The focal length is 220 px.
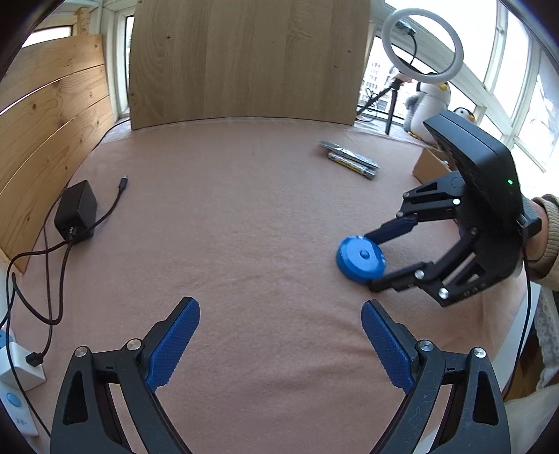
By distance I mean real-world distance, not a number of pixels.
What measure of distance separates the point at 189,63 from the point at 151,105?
12.3 centimetres

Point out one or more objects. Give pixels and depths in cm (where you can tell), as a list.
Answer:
- black power adapter (75, 211)
- wooden board (244, 59): 33.2 cm
- cardboard box (431, 163): 30.3 cm
- white power strip (17, 366)

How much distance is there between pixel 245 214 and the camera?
0.735 feet

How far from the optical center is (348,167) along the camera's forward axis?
0.322 m

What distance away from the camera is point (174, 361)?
6.8 cm

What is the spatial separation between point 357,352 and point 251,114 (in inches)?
18.91

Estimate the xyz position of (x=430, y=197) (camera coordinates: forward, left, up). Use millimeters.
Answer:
(142, -125, 35)

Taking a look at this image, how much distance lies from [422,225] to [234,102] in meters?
0.432

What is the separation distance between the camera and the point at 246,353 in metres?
0.137

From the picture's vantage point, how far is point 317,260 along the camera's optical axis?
0.647 ft

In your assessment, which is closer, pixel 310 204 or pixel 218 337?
pixel 218 337

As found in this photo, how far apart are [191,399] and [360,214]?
25.3 centimetres

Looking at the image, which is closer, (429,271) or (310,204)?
(429,271)

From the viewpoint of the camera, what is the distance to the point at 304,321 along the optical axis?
15.8 cm

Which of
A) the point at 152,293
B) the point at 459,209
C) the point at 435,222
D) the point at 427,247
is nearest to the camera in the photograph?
the point at 459,209

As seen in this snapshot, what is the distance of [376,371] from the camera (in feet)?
0.436

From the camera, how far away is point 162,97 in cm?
33.8

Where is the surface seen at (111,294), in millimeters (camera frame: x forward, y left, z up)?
(145, 147, -48)
